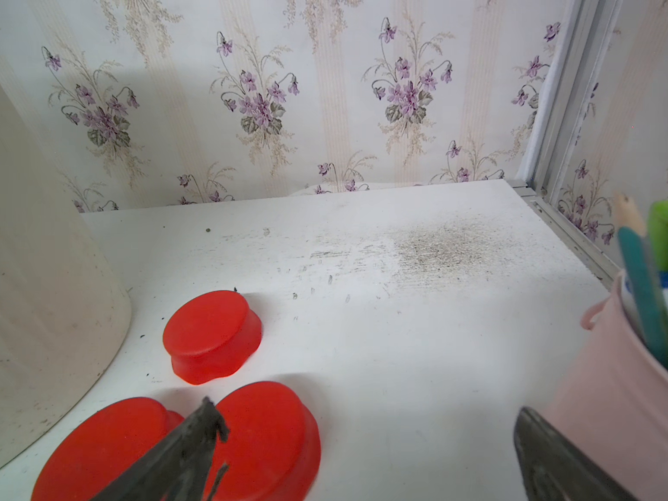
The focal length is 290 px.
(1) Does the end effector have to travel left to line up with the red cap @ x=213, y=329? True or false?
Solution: True.
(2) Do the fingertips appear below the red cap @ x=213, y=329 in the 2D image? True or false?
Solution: True.
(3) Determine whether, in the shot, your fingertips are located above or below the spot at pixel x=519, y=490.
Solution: Above.
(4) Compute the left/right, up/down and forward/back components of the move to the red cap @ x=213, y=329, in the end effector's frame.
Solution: 117 millimetres left, 59 millimetres down, 116 millimetres forward.
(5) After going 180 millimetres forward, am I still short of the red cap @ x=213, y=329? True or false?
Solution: False.
